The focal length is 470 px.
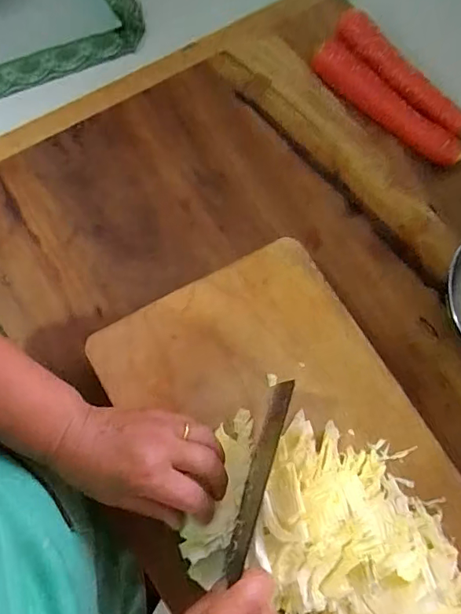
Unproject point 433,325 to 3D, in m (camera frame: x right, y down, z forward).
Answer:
(0.222, 0.020, 0.515)

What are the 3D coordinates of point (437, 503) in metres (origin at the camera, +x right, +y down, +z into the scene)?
(0.179, 0.170, 0.402)

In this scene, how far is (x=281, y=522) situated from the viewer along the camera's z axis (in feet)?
1.15

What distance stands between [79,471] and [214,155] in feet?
1.29

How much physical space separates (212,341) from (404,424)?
0.19 metres

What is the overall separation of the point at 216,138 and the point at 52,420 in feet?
1.30

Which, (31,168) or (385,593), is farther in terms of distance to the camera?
(31,168)

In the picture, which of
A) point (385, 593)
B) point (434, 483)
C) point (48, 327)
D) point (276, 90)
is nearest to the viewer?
point (385, 593)

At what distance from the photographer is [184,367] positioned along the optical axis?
42.6 centimetres

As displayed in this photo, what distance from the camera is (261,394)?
0.42 metres

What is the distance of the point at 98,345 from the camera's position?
42.4cm

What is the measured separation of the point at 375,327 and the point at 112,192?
0.34m

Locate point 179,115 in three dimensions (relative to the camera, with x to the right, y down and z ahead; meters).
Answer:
(-0.062, -0.231, 0.567)

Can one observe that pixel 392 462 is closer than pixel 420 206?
Yes

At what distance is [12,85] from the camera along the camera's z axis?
599 millimetres

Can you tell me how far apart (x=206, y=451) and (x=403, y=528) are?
6.57 inches

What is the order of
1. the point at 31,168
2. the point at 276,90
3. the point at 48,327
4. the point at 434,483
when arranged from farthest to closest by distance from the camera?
1. the point at 276,90
2. the point at 31,168
3. the point at 48,327
4. the point at 434,483

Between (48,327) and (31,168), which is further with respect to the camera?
(31,168)

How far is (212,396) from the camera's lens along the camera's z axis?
419 mm

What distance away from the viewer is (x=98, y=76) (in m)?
0.62

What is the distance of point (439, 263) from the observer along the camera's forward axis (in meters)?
0.53

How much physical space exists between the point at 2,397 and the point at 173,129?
38.3 cm

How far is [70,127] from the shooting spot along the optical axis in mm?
553
